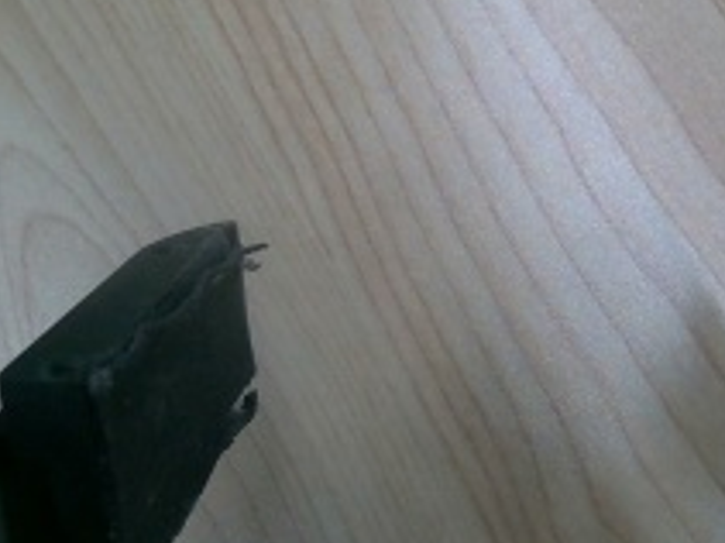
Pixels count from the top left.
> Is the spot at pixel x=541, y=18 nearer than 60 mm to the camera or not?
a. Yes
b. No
b. No
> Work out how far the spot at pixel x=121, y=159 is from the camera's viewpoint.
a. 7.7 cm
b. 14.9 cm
b. 14.9 cm
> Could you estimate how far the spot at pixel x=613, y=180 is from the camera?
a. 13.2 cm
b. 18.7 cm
a. 13.2 cm
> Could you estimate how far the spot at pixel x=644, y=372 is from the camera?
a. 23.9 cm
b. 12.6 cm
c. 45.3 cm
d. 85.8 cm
b. 12.6 cm
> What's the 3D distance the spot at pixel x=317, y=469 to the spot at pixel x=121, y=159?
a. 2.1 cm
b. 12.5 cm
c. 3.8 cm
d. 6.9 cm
d. 6.9 cm
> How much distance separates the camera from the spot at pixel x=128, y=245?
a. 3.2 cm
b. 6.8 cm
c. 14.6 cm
c. 14.6 cm
